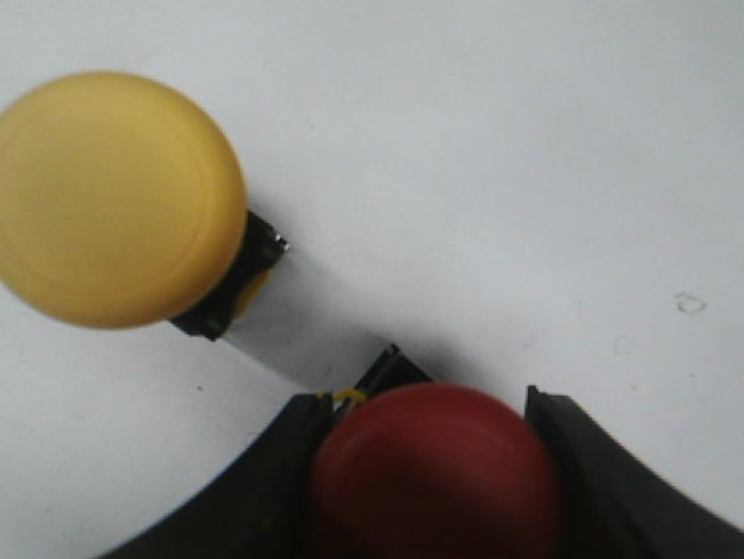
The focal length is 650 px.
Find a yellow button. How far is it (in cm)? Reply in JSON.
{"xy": [125, 202], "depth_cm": 9.6}
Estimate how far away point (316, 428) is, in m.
0.11
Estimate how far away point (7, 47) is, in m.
0.17
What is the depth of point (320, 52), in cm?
17.9
